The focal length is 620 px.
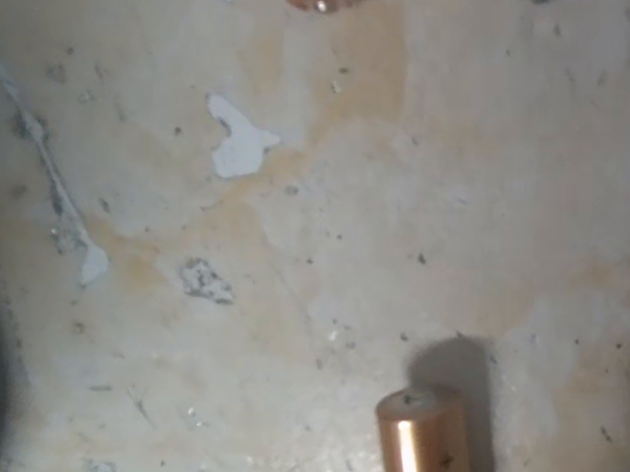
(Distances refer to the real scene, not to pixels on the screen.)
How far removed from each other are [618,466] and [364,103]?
6.8 cm

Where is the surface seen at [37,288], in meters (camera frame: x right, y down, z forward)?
(-0.045, 0.010, 0.134)

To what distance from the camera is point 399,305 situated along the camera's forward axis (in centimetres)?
10.4

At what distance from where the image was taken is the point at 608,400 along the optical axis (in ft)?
0.296

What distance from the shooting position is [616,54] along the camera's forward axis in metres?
0.084

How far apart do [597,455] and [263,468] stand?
6.2 centimetres

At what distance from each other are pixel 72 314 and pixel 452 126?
0.076m

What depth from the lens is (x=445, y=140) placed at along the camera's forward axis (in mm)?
97

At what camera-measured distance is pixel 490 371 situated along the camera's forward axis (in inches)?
3.88

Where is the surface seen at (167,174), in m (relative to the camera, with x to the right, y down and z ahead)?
(-0.021, -0.008, 0.119)

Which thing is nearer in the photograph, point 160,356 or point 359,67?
point 359,67

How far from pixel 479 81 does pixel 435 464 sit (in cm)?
5.5

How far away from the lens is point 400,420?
0.093 metres

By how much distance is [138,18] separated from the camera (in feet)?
0.382

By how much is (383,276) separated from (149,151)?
0.138 feet

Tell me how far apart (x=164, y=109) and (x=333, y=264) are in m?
0.034

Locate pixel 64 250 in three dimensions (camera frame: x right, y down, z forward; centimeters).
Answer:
(-4.0, 0.4, 13.0)

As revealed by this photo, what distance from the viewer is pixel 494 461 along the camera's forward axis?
100 mm

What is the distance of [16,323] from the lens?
0.137 metres

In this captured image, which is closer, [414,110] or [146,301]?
[414,110]
